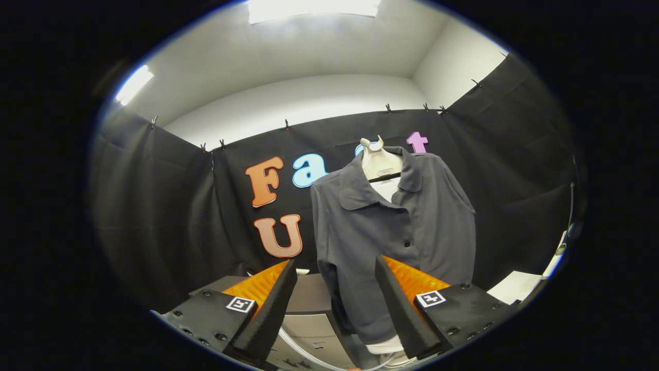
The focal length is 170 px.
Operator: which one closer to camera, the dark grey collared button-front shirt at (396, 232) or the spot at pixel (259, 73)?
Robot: The dark grey collared button-front shirt at (396, 232), I think.
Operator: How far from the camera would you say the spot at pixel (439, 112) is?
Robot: I'd estimate 118cm.
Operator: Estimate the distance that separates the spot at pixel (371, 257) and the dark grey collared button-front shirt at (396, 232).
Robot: Looks like 9cm.
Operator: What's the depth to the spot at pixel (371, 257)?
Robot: About 35cm.
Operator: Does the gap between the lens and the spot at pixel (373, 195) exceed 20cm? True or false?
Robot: True.
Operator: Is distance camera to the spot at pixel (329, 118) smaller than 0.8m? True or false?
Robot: False.
